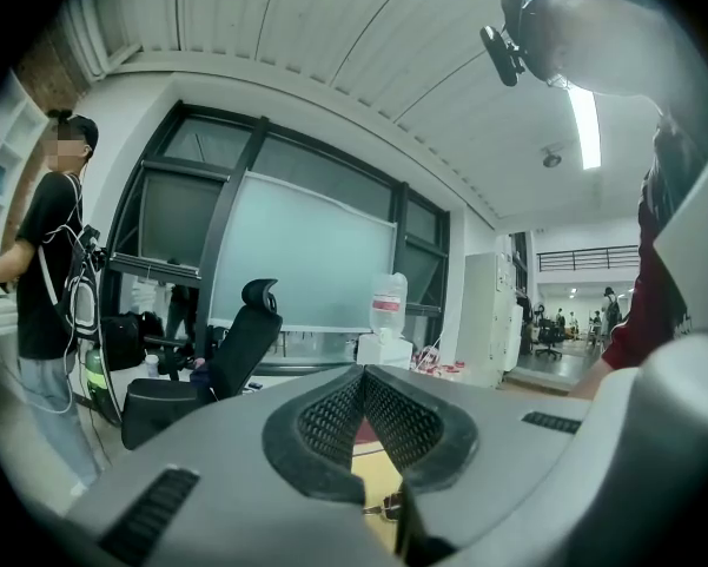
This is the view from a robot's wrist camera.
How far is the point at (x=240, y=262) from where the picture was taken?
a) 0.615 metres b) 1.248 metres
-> b
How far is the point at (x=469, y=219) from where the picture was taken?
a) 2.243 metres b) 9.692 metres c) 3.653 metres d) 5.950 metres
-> a
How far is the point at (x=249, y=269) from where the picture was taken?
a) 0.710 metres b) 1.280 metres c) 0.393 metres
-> b
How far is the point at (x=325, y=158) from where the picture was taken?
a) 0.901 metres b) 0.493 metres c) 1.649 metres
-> c
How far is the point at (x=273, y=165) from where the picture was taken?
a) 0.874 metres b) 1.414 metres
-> b
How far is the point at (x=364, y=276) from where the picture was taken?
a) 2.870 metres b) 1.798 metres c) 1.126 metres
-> b
